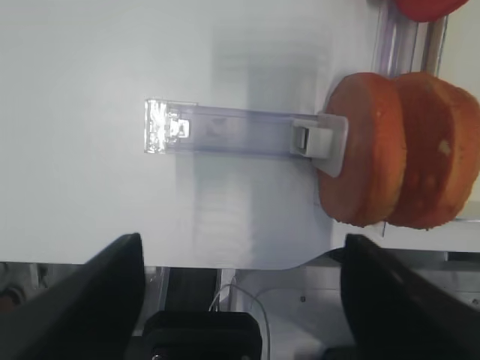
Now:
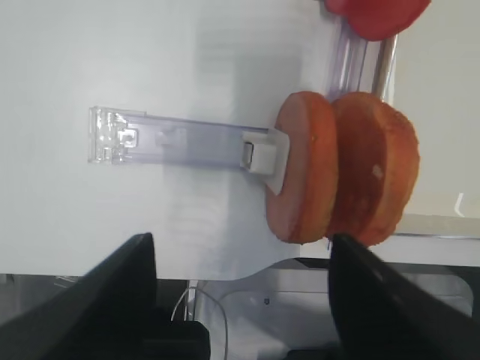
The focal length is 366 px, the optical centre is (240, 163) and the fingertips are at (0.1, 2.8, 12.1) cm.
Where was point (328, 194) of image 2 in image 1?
[397, 169]
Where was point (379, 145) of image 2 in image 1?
[444, 121]
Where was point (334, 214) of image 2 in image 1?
[402, 191]
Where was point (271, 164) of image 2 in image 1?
[326, 148]
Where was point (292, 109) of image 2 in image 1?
[348, 90]
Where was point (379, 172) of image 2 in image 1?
[447, 148]
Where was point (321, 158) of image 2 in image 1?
[387, 133]
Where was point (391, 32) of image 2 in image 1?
[447, 9]
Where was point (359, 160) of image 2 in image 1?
[421, 139]
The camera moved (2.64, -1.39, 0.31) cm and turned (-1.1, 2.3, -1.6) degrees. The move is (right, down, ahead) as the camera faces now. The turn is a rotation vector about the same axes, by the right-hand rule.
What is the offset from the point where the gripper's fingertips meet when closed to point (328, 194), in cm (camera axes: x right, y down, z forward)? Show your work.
Same point in image 1: (397, 169)
Lens distortion: small
Without the rotation = (397, 169) rotated by (1.1, -2.3, 1.6) degrees = (380, 166)
Disparity in x = 380 - 328 = 52 px
Pixels from centre = 380 - 240 = 140 px
Depth = (focal length * move right - pixels from centre * move ahead) / disparity = (366 * 2.64 - 140 * 0.31) / 52 = (966.24 - 43.4) / 52 = 922.84 / 52 = 17.7 cm
Right of the camera = (x - centre x) * depth / focal length = (328 - 240) * 17.7 / 366 = 4.3 cm
Down from the camera = (y - centre y) * depth / focal length = (194 - 163) * 17.7 / 366 = 1.5 cm
Offset = (right, down, depth) - fingertips = (4.3, 1.5, 17.7) - (0.1, 2.8, 12.1) = (4.2, -1.3, 5.6) cm
Between the fingers? no
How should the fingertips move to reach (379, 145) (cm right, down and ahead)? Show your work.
Same point in image 1: (444, 121)
Lens distortion: small
Without the rotation = (444, 121) rotated by (1.1, -2.3, 1.6) degrees = (427, 120)
Disparity in x = 427 - 379 = 48 px
Pixels from centre = 427 - 240 = 187 px
Depth = (focal length * move right - pixels from centre * move ahead) / disparity = (366 * 2.64 - 187 * 0.31) / 48 = (966.24 - 57.97) / 48 = 908.27 / 48 = 18.9 cm
Right of the camera = (x - centre x) * depth / focal length = (379 - 240) * 18.9 / 366 = 7.2 cm
Down from the camera = (y - centre y) * depth / focal length = (145 - 163) * 18.9 / 366 = -0.9 cm
Offset = (right, down, depth) - fingertips = (7.2, -0.9, 18.9) - (0.1, 2.8, 12.1) = (7.1, -3.7, 6.8) cm
Between the fingers? no
